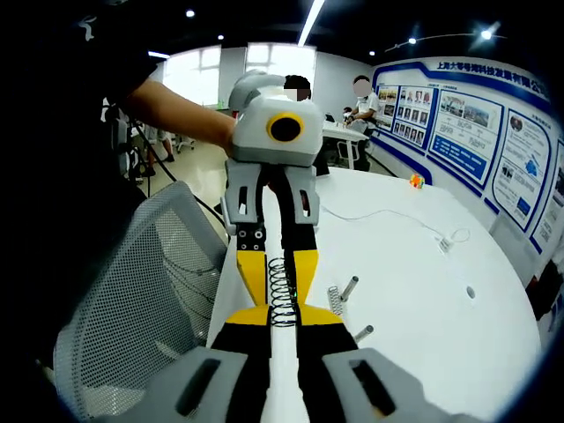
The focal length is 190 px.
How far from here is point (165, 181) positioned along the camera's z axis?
2268 mm

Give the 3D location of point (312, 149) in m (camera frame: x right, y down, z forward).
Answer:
(0.023, -0.059, 0.151)

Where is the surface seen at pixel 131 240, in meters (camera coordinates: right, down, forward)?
(-0.203, 0.029, 0.183)

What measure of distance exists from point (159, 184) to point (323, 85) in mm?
4109

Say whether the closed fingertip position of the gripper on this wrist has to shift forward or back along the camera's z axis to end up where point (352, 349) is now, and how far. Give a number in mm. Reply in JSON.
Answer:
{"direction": "back", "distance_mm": 69}

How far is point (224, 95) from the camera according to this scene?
373.3cm

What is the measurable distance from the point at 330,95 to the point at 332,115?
516mm

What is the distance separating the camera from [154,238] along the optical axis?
0.223m

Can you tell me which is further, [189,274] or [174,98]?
[189,274]

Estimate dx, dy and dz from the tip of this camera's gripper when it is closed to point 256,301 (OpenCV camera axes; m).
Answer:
(-0.025, -0.002, -0.002)

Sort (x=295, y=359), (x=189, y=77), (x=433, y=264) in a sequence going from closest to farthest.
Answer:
(x=295, y=359) < (x=433, y=264) < (x=189, y=77)

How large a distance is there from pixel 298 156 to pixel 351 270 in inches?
10.46

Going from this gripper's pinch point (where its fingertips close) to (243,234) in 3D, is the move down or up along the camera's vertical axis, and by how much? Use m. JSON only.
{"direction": "up", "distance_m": 0.049}

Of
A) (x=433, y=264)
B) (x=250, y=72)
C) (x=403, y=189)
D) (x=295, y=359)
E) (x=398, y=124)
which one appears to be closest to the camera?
(x=250, y=72)

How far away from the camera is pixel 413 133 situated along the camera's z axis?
7.711 feet

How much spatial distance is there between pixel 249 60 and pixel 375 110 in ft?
11.088

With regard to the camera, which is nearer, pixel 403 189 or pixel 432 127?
pixel 403 189

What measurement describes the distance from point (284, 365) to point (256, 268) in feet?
0.558

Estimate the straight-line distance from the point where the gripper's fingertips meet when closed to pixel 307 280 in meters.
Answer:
0.021

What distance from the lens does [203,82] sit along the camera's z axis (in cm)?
344.1

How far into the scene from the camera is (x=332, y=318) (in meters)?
0.083

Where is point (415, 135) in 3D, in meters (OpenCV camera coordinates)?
(2.179, -1.387, 2.318)

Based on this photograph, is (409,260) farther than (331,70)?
No

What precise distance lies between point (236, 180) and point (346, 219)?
38.5 centimetres

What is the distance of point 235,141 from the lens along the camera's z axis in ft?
0.451

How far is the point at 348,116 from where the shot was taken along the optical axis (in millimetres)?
2208

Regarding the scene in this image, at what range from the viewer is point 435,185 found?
1.991m
